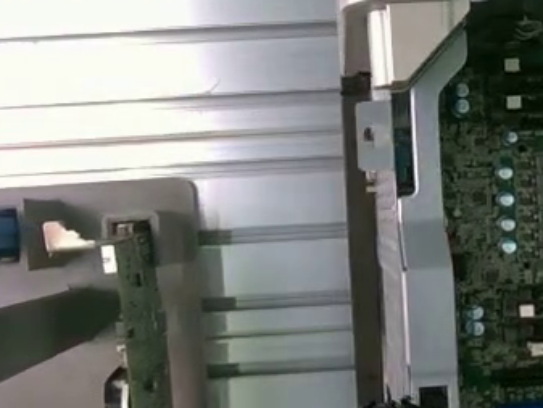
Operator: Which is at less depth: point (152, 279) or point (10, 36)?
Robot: point (152, 279)
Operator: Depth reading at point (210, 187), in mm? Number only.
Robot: 385
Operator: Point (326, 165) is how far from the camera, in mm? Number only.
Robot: 377
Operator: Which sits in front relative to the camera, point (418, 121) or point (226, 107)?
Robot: point (418, 121)
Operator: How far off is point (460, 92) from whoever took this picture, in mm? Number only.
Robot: 344
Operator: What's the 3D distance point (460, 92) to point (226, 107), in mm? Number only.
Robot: 136
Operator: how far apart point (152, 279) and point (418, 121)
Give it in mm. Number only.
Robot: 179
